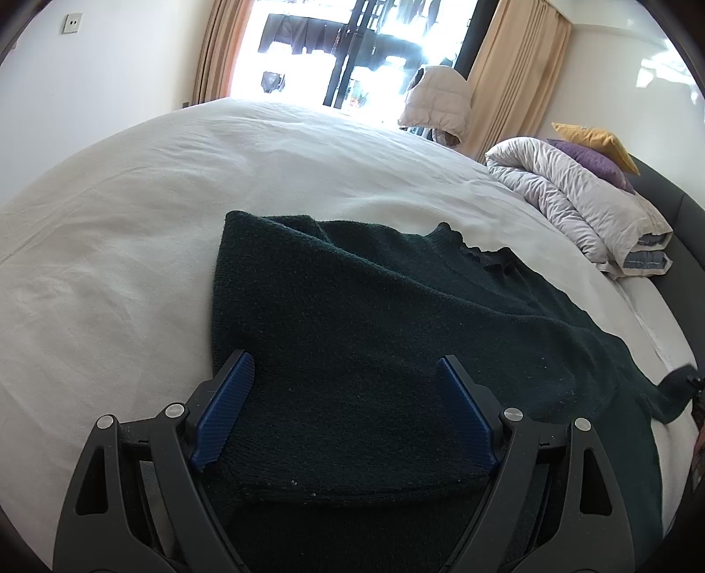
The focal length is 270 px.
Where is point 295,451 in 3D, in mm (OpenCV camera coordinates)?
(-19, 65, 89)

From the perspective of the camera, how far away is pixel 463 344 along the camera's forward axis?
0.515ft

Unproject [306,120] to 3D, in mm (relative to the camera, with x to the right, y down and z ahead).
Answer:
(-90, -396, 577)

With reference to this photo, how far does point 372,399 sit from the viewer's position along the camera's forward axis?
114mm

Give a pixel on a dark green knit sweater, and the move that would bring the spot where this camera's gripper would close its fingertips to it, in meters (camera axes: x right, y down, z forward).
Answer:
[375, 335], offset (0.016, -0.007, 0.007)

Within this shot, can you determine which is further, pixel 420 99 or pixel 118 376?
pixel 420 99

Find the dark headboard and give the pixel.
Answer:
(679, 221)

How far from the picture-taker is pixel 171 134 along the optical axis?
278 millimetres

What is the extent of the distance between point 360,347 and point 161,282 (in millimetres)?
114

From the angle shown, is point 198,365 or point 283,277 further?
point 283,277

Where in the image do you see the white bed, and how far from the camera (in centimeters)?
[132, 229], 14.0 centimeters

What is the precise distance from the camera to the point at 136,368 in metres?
0.09

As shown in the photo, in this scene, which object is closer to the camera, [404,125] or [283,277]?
[283,277]

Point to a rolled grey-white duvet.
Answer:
(577, 203)

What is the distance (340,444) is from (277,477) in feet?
0.10

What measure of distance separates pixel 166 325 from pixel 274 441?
0.07m

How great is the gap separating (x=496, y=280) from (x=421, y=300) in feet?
0.43

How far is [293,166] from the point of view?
0.29 meters

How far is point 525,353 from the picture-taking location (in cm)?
16.7

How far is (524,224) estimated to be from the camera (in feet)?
1.65

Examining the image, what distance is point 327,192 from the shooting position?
0.27 metres
